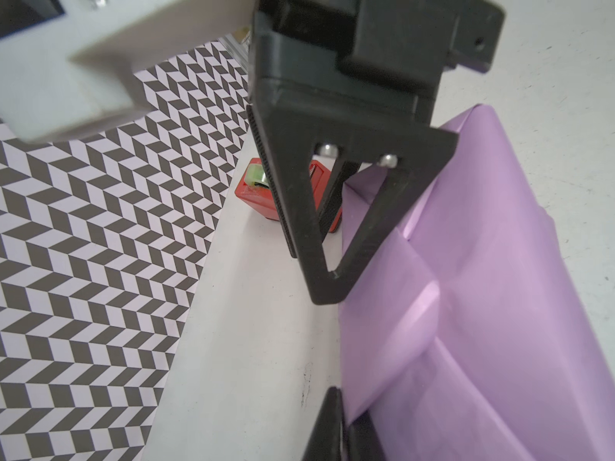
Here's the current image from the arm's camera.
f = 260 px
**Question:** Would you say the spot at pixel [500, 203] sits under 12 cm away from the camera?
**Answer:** Yep.

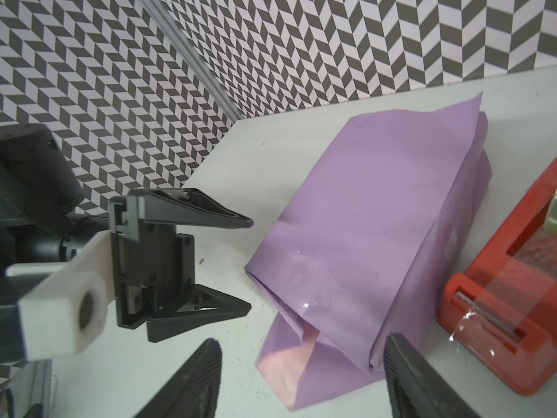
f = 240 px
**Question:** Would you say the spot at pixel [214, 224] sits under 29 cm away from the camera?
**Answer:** Yep.

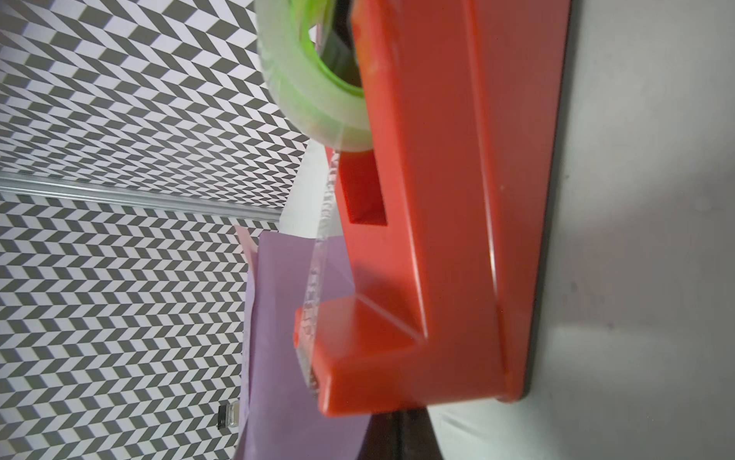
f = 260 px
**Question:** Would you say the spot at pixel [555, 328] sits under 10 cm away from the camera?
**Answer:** Yep.

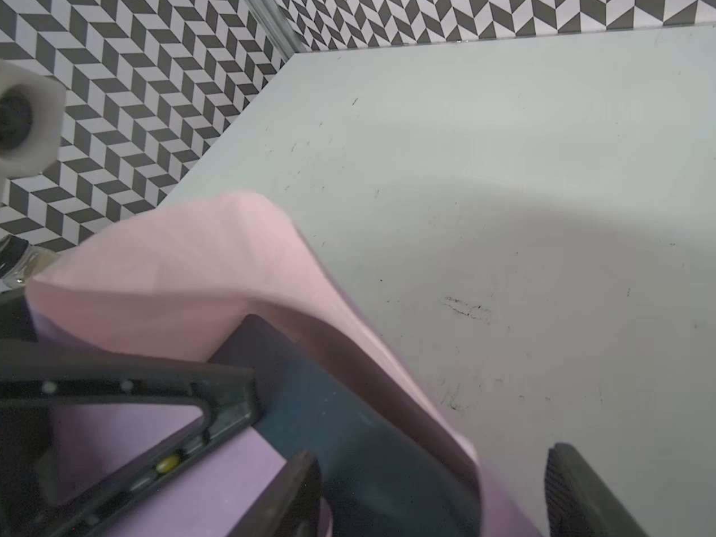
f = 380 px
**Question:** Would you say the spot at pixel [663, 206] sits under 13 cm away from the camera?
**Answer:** Nope.

